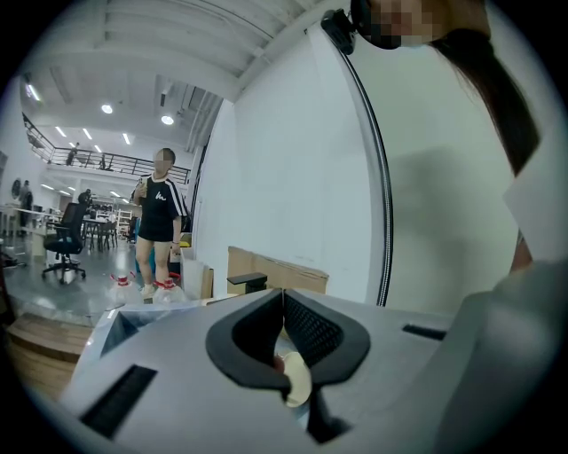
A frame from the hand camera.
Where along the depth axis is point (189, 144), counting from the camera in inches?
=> roughly 190.7 inches
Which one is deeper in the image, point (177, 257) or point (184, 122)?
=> point (184, 122)
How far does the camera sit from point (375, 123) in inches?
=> roughly 15.9 inches
